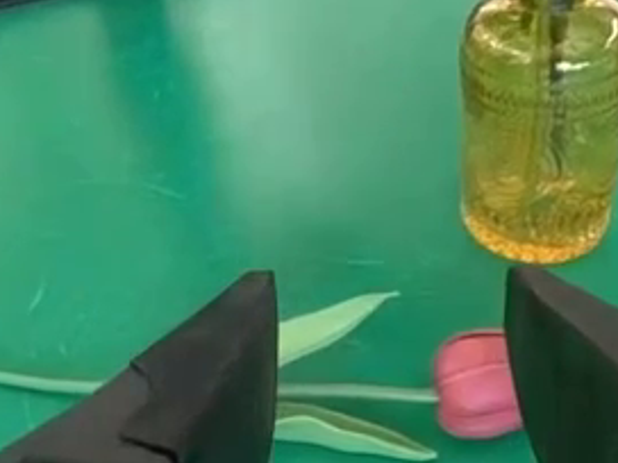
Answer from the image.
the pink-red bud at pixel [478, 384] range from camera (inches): 9.4
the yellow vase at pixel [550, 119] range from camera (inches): 9.0
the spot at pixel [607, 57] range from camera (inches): 8.6
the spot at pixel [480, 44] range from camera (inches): 9.2
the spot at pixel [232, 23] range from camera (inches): 19.4
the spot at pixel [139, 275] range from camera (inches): 13.0
